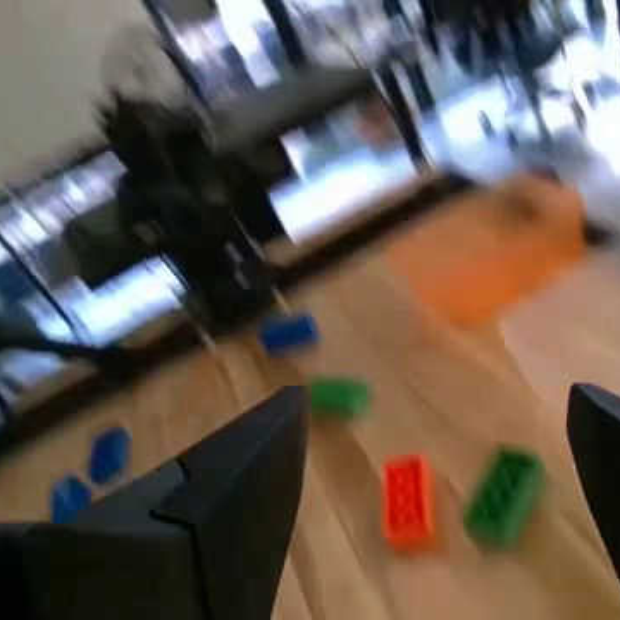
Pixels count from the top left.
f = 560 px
(1) Could you work out how the red block at (407, 502) must move to reach the green block at (502, 491), in terms of the camera's left/right, up/down and forward/back? No need to be exact.
Solution: Right 6cm, up 1cm and back 2cm
(2) Does the green block at (502, 491) measure narrower than 2.1cm? True or false?
Solution: False
(3) Is the red block at (407, 502) too wide for the robot's fingers, which open to 7cm? True or false?
Solution: False
